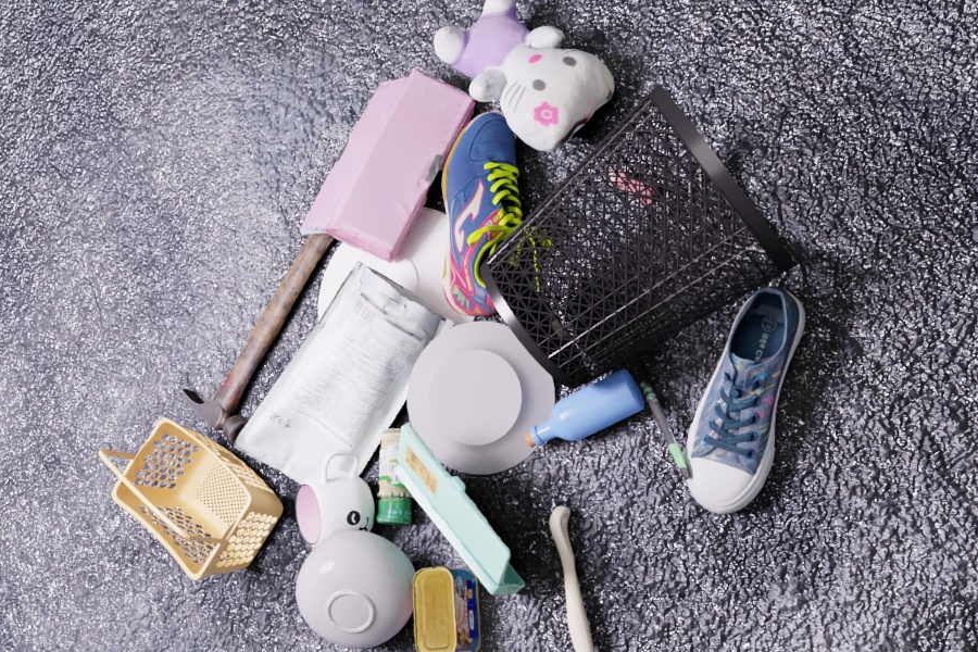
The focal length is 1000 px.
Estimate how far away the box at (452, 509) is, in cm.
106.3
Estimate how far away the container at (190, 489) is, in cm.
120.2
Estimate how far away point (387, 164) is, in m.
1.179
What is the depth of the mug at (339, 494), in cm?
114.6
